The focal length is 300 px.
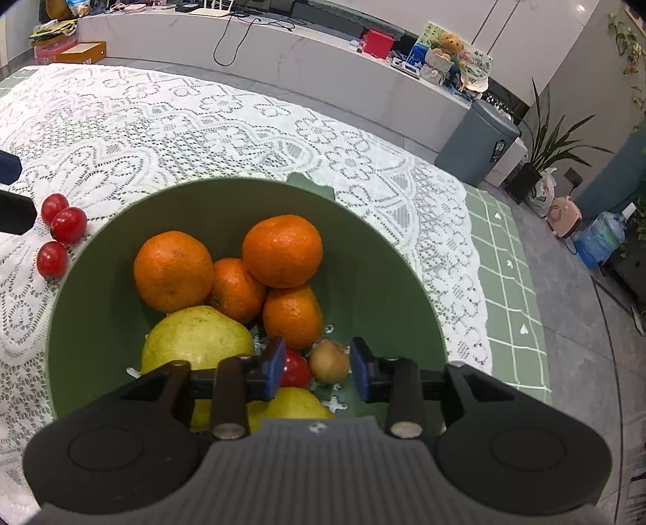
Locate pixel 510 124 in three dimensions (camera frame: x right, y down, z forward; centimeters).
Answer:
(84.3, -65.1, 101.5)

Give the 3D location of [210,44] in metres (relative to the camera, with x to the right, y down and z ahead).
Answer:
(-0.541, -1.145, 1.126)

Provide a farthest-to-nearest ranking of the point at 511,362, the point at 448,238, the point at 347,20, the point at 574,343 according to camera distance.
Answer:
the point at 347,20, the point at 574,343, the point at 448,238, the point at 511,362

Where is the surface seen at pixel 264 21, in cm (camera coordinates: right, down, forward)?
(-26.9, -125.1, 109.9)

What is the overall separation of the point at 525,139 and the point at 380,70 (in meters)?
0.94

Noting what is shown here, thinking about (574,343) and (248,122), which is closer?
(248,122)

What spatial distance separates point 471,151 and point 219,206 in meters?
1.30

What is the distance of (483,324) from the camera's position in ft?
0.92

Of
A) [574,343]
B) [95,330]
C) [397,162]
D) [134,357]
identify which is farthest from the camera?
[574,343]

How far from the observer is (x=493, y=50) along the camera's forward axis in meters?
1.06

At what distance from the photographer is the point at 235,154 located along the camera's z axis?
30.6 centimetres

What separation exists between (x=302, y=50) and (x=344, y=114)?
38.5 centimetres

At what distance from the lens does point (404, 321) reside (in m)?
0.17

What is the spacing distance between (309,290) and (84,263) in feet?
0.44

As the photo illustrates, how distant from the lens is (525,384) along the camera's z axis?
0.828ft

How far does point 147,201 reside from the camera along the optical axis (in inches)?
5.60

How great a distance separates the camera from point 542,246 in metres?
1.32

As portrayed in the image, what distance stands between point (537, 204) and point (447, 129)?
771 millimetres

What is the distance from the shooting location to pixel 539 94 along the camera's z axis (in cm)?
112.6

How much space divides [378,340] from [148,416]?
153 millimetres

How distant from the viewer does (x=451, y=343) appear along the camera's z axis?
0.25 m

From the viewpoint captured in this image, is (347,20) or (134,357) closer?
(134,357)

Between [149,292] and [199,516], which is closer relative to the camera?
[199,516]
